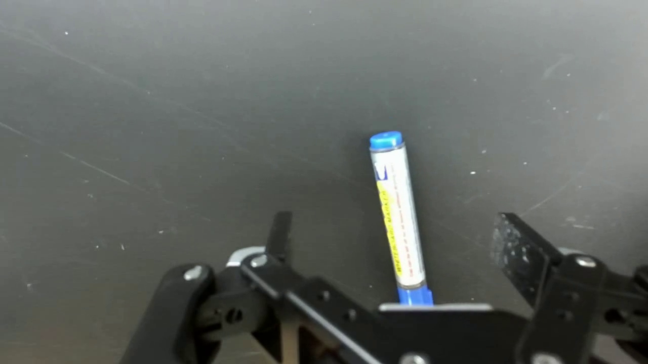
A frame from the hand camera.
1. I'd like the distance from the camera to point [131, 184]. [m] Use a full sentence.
The range from the camera to point [131, 184] is 0.232 m.
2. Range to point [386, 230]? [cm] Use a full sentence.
The distance from the camera to point [386, 230] is 21.6 cm.
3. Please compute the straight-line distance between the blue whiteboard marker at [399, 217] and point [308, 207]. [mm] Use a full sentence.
The direct distance between the blue whiteboard marker at [399, 217] and point [308, 207] works out to 56 mm.
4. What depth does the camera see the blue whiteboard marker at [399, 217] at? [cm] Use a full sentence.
In this image, the depth of the blue whiteboard marker at [399, 217] is roughly 20.7 cm.
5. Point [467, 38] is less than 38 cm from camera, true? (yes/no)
yes
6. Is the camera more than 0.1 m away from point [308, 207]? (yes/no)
yes
